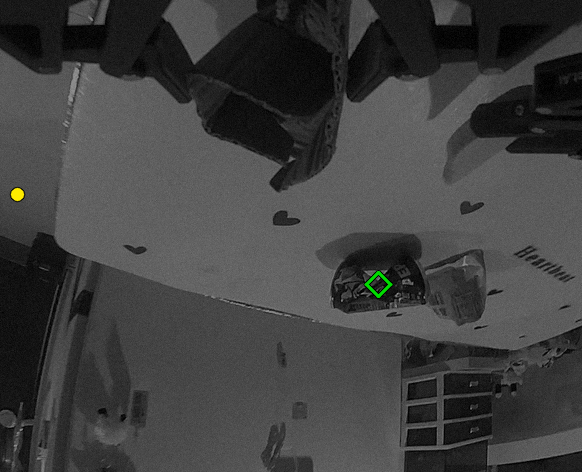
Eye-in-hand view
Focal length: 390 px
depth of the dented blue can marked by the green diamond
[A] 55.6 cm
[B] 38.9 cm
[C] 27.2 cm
B
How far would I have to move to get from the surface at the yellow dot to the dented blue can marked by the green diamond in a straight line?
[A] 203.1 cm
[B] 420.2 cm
A
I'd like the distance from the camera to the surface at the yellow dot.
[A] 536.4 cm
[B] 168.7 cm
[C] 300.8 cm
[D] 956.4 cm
B
